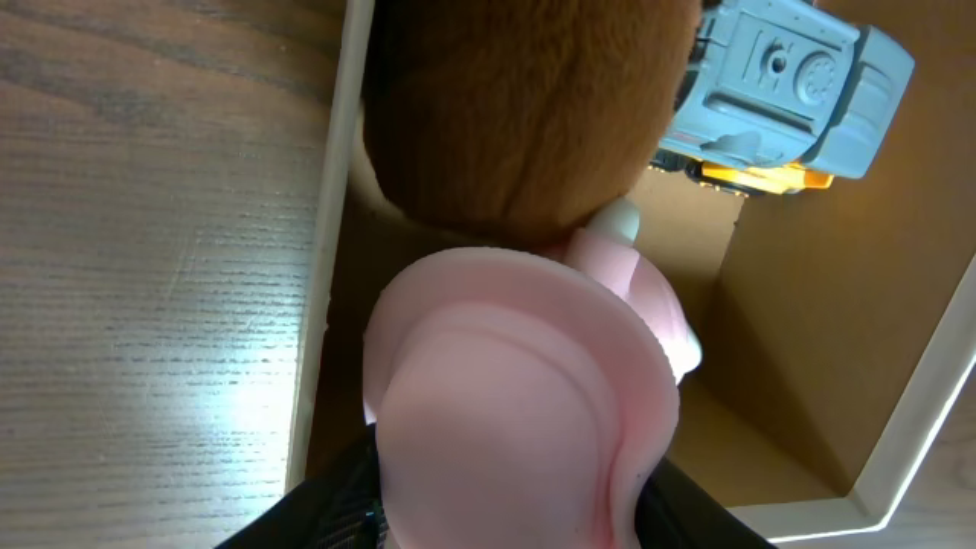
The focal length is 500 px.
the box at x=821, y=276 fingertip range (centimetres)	15.8
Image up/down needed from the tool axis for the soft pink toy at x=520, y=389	up
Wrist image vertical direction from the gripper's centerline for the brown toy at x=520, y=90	up
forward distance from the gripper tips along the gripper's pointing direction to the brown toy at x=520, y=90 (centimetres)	3.7
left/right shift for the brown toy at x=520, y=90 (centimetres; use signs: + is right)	+0.7
